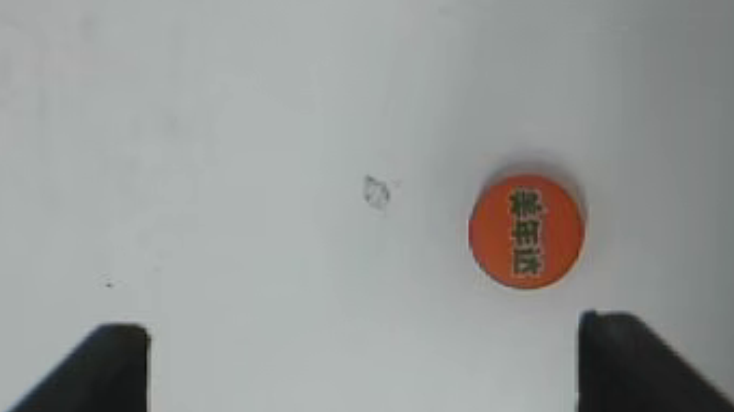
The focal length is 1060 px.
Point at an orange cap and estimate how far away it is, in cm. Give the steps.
Location: (529, 221)
Endpoints: (469, 231), (583, 231)
Size in the image = 583 - 469 = 114 px
True size: about 2.8 cm
Depth = focal length * true size / size in the image = 1060 * 2.8 / 114 = 26.0 cm
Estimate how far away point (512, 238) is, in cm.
26.0
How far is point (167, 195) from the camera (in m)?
0.290
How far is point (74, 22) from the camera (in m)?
0.295
